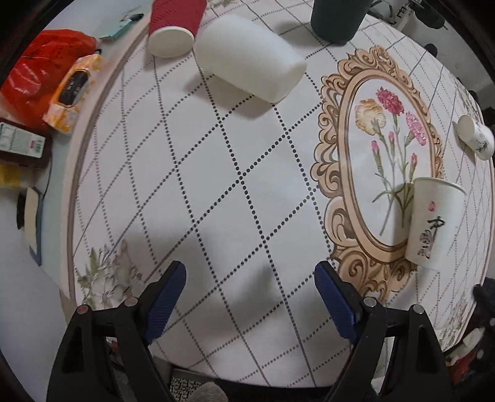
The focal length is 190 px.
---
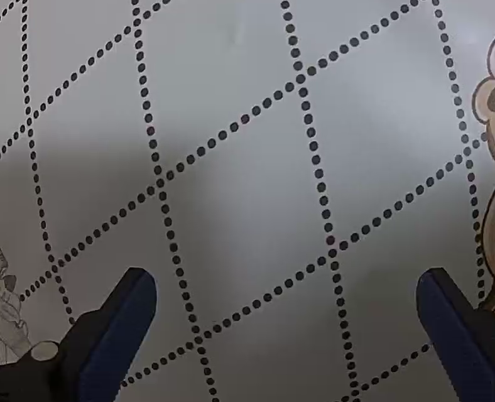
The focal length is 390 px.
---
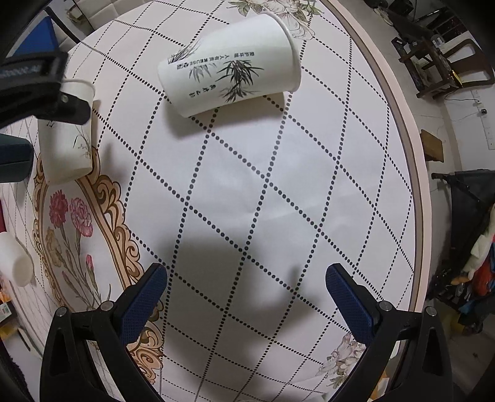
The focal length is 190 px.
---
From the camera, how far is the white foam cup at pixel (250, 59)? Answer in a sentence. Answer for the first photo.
From where the picture was taken, the white foam cup at pixel (250, 59) is about 0.120 m away.
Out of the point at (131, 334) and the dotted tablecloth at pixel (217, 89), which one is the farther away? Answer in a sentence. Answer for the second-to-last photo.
Comparing the dotted tablecloth at pixel (217, 89) and the point at (131, 334), the more distant object is the dotted tablecloth at pixel (217, 89).
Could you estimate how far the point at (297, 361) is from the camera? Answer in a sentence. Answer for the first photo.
The z-distance from the camera to the point at (297, 361) is 0.168 m.
